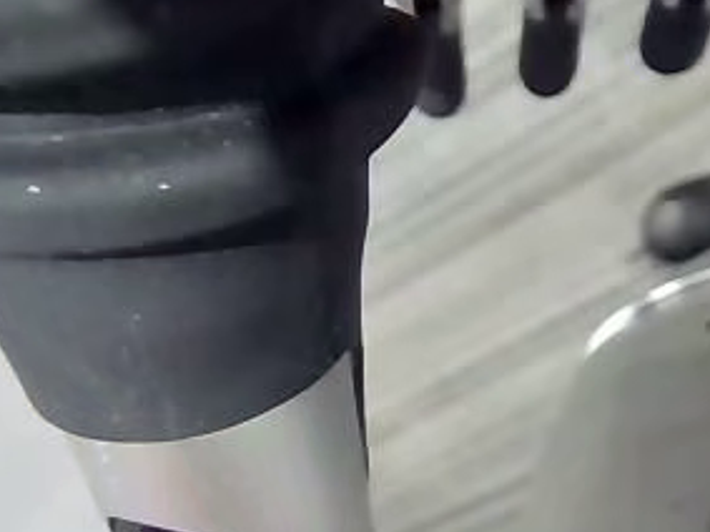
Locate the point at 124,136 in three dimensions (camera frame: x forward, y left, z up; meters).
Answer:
(0.057, 0.016, 0.009)

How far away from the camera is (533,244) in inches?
22.48

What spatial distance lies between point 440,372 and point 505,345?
61 mm

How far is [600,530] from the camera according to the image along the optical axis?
0.431 feet

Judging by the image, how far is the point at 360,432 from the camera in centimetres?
8.4

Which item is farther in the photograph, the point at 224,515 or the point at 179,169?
the point at 224,515

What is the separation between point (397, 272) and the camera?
62.9cm

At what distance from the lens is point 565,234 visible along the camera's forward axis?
0.56 meters

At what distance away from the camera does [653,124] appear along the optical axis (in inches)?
20.39

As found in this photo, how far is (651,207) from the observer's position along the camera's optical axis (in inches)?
20.64

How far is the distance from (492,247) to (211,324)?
53.6 centimetres

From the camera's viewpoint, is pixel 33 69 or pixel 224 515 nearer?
pixel 33 69

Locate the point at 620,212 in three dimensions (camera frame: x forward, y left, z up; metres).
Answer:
(0.536, -0.197, 0.039)

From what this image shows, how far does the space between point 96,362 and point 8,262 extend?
0.01m

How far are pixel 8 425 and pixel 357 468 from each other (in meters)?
0.53

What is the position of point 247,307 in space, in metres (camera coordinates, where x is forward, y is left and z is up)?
(0.065, 0.008, -0.003)

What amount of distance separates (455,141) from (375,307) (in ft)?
0.51

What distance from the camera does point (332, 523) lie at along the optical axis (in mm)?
84

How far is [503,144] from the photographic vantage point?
57.6 cm
